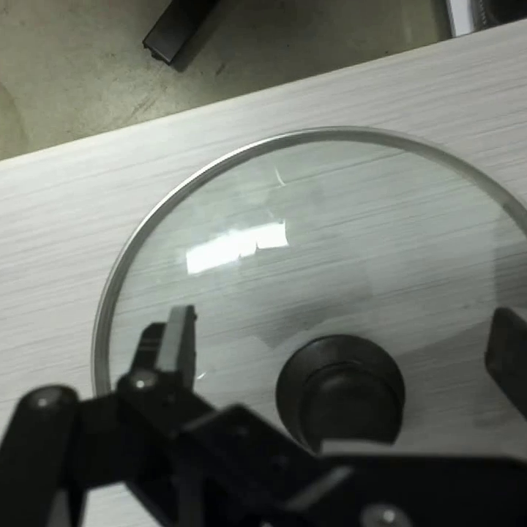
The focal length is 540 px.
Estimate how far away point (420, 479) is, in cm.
9.1
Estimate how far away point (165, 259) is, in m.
0.28
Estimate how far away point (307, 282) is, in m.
0.28
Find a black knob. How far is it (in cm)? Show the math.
Position in the image: (347, 395)
Endpoints: (275, 397), (404, 385)
Size in the image = √((404 - 275)² + (397 - 385)²) = 130 px
Real size ≈ 5.9 cm
Distance = focal length × real size / size in the image = 540 × 5.9 / 130 = 24.5 cm
